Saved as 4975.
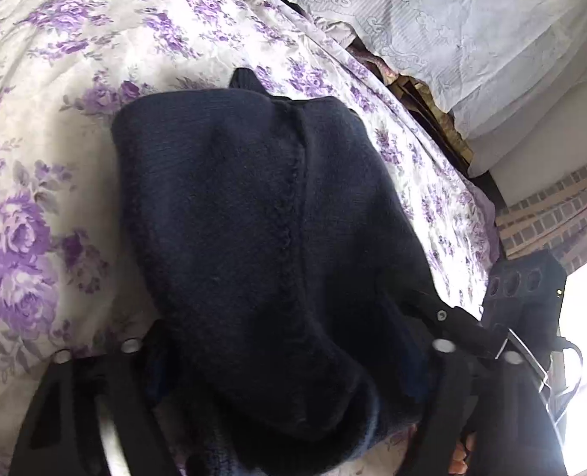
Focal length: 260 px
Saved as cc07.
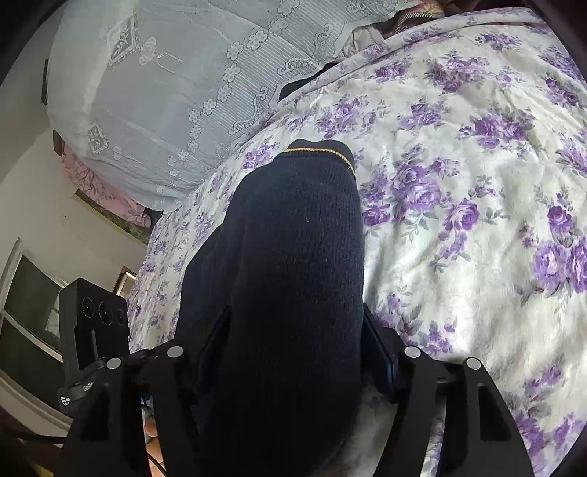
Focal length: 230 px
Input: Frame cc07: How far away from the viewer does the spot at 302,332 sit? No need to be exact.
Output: 81 millimetres
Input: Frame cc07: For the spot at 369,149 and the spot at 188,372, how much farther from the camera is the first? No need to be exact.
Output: 120 millimetres
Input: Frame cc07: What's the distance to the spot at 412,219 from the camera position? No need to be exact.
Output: 117 millimetres
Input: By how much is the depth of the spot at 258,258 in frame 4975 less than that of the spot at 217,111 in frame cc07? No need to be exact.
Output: 412 millimetres
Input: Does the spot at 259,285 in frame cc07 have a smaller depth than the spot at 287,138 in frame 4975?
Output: Yes
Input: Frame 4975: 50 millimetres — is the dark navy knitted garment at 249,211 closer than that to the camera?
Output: No
